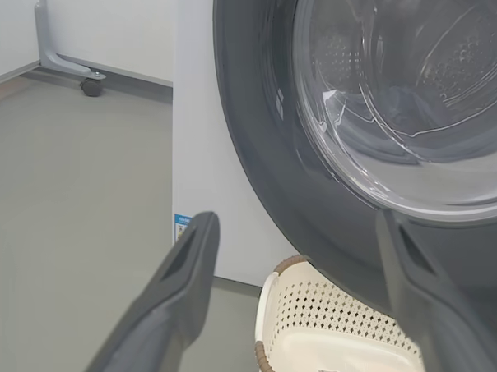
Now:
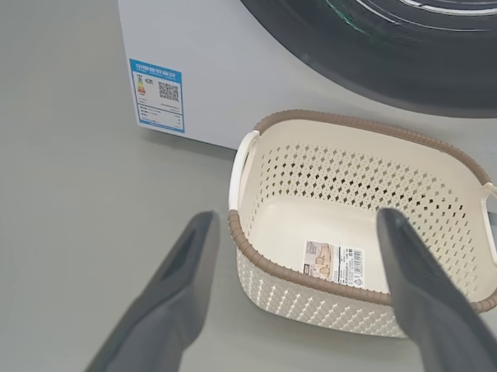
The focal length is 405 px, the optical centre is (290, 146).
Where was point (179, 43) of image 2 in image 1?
[214, 200]
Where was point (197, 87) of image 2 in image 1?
[225, 233]
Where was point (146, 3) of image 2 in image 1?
[192, 171]
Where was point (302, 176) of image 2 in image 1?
[313, 309]
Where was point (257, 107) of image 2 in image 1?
[274, 249]
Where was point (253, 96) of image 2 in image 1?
[271, 240]
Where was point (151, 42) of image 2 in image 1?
[192, 199]
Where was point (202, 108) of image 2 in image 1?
[228, 250]
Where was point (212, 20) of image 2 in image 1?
[241, 183]
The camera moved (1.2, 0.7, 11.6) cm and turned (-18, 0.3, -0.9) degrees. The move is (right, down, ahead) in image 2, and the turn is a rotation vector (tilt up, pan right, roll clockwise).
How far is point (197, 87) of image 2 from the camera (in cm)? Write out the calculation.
Same point in image 1: (225, 233)
Lens distortion: small
Without the rotation = (225, 233) rotated by (18, -0.3, 0.9) degrees = (224, 103)
Shift in x = 224 - 197 = 27 px
Pixels from centre = 224 - 290 = -66 px
Depth = (focal length * move right - pixels from centre * move ahead) / shift = (405 * 1.2 - (-66) * 11.6) / 27 = (486 - (-765.6)) / 27 = 1251.6 / 27 = 46.4 cm
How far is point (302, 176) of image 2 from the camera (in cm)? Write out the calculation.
Same point in image 1: (313, 309)
Lens distortion: small
Without the rotation = (313, 309) rotated by (18, -0.3, 0.9) degrees = (308, 174)
Shift in x = 308 - 302 = 6 px, too small to triangulate
Estimated depth: about 49.0 cm
